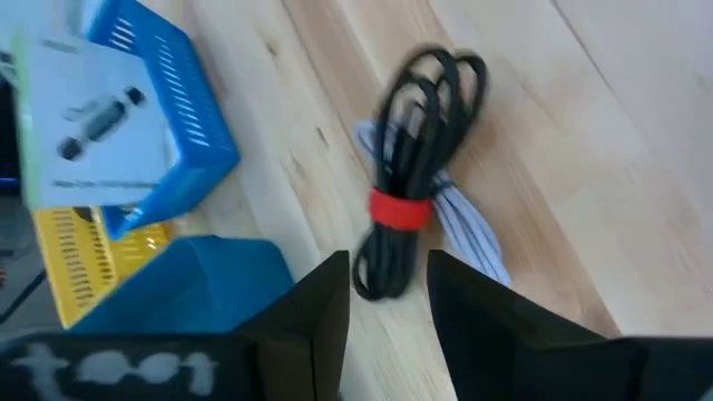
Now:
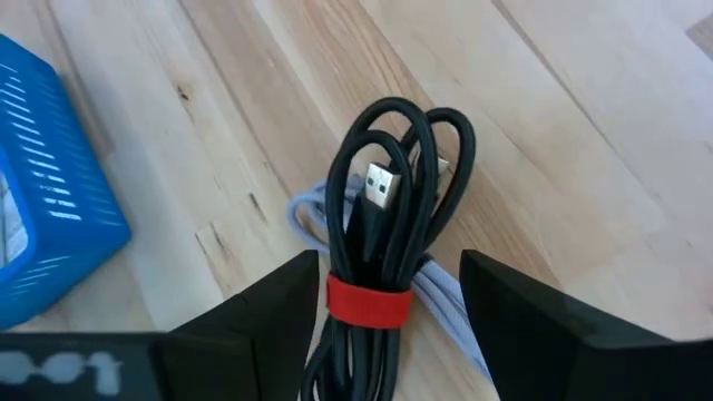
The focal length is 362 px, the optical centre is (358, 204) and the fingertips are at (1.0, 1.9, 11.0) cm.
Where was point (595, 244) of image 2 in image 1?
[581, 171]
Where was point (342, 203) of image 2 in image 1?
[384, 133]
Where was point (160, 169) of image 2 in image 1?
[257, 110]
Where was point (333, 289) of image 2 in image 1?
[374, 197]
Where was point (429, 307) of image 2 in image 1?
[443, 223]
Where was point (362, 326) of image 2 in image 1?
[392, 228]
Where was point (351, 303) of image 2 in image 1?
[386, 209]
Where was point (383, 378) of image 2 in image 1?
[403, 270]
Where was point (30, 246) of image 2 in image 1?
[181, 162]
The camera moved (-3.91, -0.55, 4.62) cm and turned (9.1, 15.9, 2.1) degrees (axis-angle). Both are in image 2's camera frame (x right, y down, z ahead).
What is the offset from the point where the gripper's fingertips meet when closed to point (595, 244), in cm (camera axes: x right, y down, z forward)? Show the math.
In image 1: (581, 171)
Lens distortion: small
With the camera's turn undone = (581, 171) rotated by (-9.1, -15.9, -2.1) degrees = (459, 224)
Disparity in x = 459 - 595 = -136 px
Pixels from centre = 459 - 358 = 101 px
Depth = (focal length * move right - pixels from centre * move ahead) / disparity = (362 * (-3.91) - 101 * 4.62) / (-136) = (-1415.42 - 466.62) / (-136) = -1882.04 / (-136) = 13.8 cm
Right of the camera = (x - centre x) * depth / focal length = (595 - 358) * 13.8 / 362 = 9.0 cm
Down from the camera = (y - centre y) * depth / focal length = (244 - 204) * 13.8 / 362 = 1.5 cm
From the fingertips = (right, down, depth) - fingertips = (9.0, 1.5, 13.8) - (1.0, 1.9, 11.0) = (8.0, -0.4, 2.8) cm
Would closing now pinch that exact spot? no
